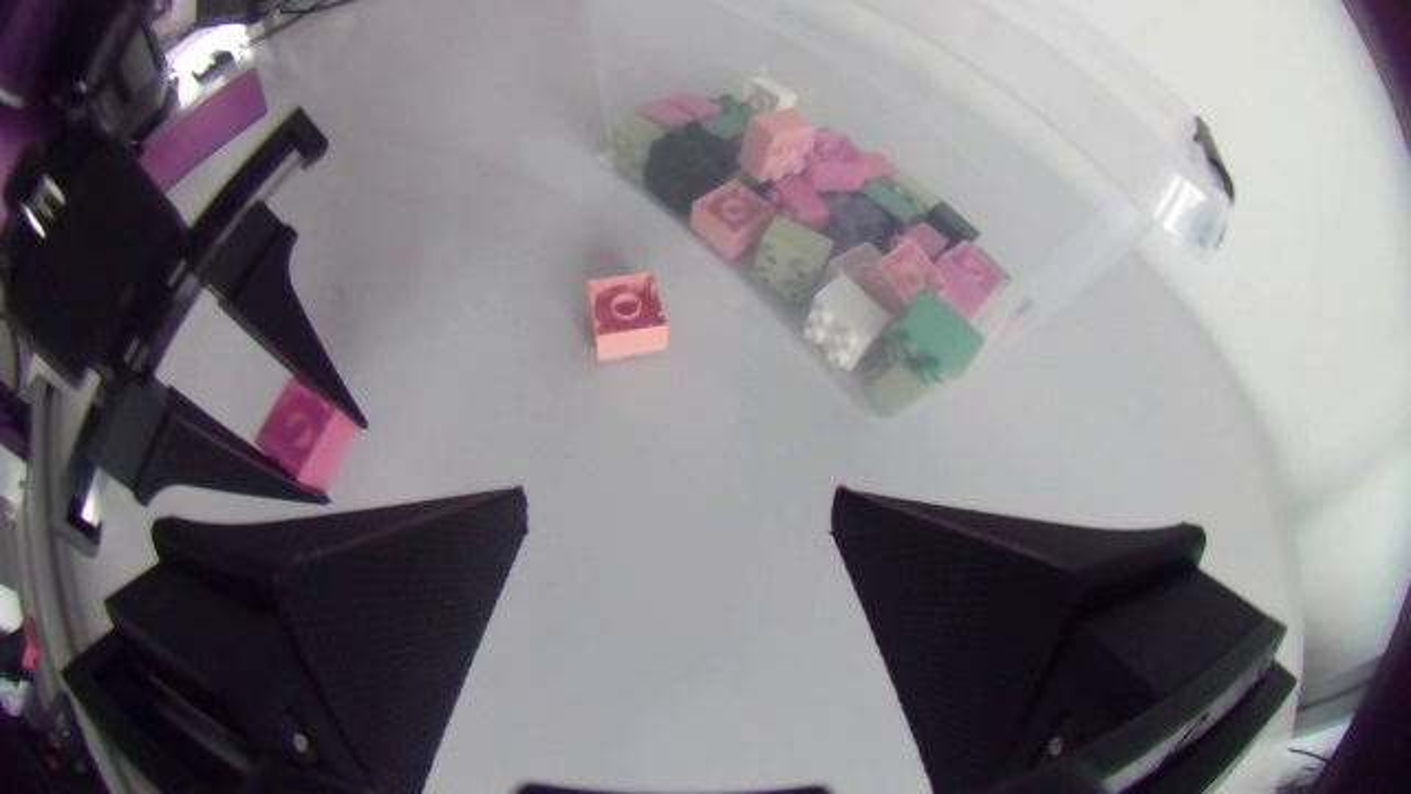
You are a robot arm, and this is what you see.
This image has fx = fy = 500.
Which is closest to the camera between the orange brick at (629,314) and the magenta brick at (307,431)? the magenta brick
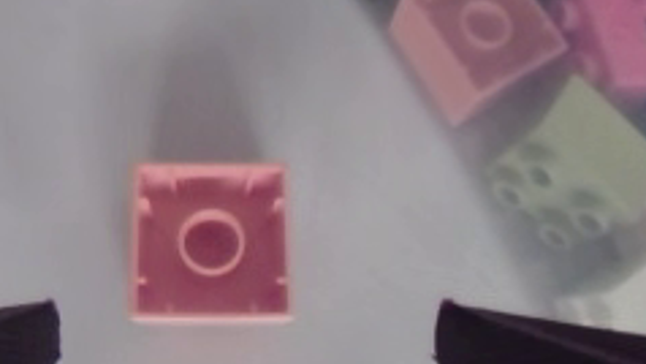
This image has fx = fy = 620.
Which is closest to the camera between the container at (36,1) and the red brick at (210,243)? the red brick
